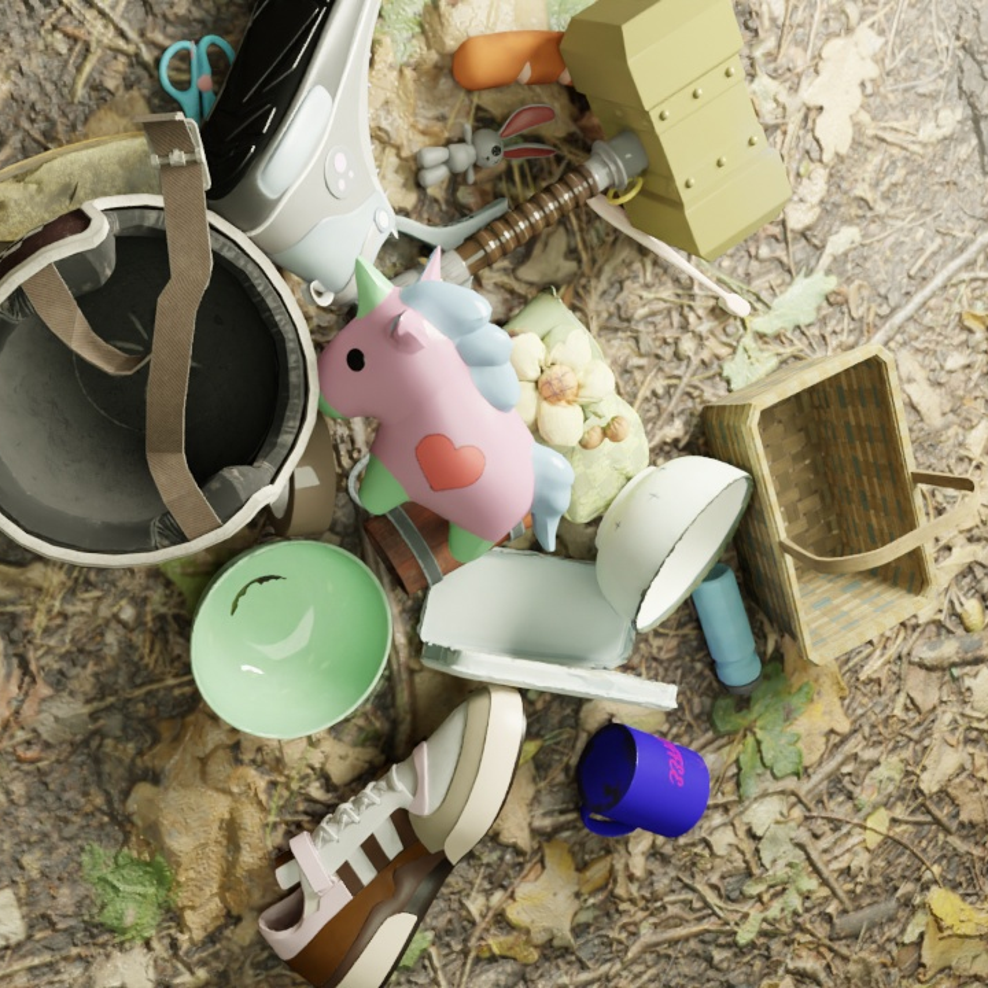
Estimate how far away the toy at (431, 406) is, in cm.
85.6
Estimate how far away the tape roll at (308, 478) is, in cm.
90.7
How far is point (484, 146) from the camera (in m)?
0.93
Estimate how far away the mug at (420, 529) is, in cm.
97.0
